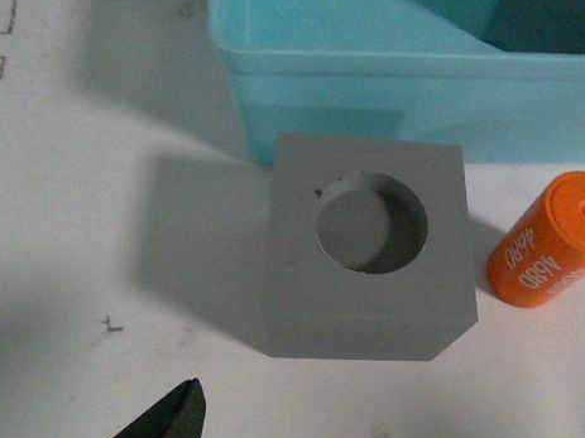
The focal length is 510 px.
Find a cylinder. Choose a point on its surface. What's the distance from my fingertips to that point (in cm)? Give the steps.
Where the fingertips would meet: pixel (398, 385), depth ~ 10.2 cm
Cylinder: pixel (559, 240), depth ~ 23.2 cm
Forward = object depth - fingertip depth = 23.2 - 10.2 = 13.0 cm
Right of the fingertips ~ 8.6 cm
Down from the fingertips ~ -3.9 cm
Distance = sqrt(forward**2 + right**2 + down**2) = sqrt(13.0**2 + 8.6**2 + (-3.9)**2) = 16.1 cm
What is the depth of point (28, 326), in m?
0.27
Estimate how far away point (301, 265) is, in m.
0.21
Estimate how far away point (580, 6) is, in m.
0.32
